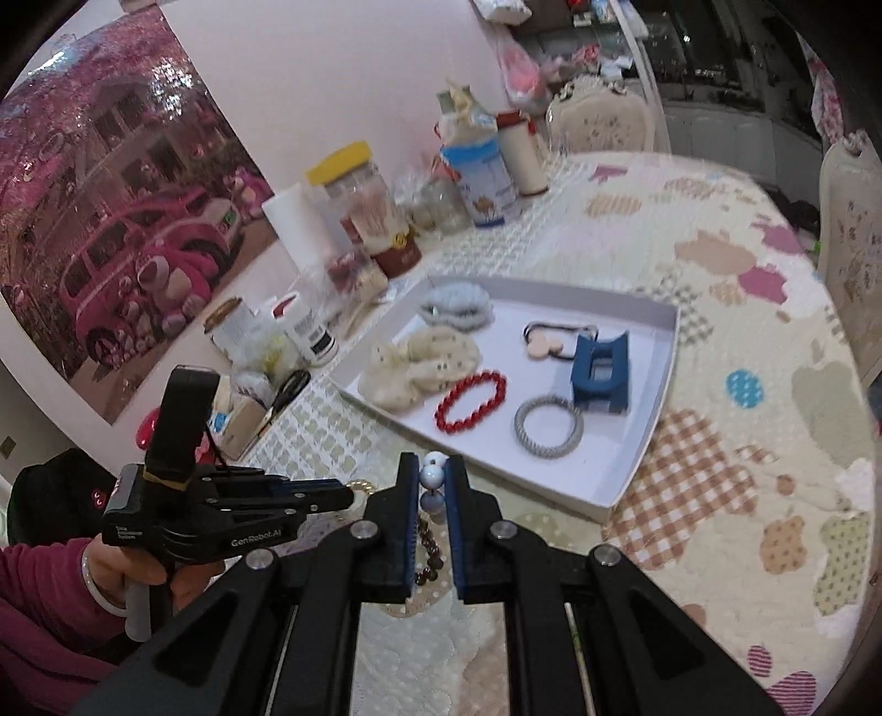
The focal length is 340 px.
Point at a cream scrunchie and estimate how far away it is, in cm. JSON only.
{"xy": [436, 356], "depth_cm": 34.5}
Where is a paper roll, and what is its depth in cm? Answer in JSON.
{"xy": [307, 234], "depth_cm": 53.0}
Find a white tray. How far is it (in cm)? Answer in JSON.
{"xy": [589, 478], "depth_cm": 21.9}
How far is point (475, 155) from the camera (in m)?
0.48
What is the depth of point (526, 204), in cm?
60.2
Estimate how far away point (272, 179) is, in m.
0.51
